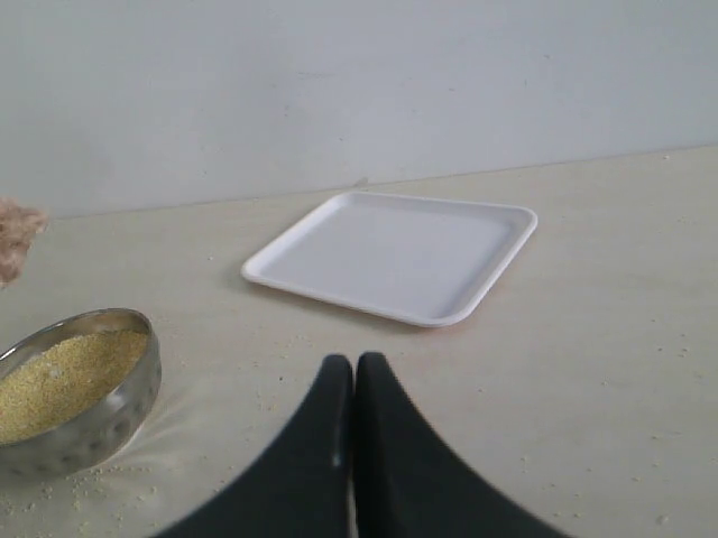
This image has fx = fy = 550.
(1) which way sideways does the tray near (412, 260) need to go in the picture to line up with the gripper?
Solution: Left.
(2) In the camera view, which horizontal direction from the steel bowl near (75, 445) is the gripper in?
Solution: Right.
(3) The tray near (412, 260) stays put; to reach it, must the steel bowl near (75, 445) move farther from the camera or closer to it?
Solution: Farther.
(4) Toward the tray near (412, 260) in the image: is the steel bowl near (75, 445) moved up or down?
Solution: Up.
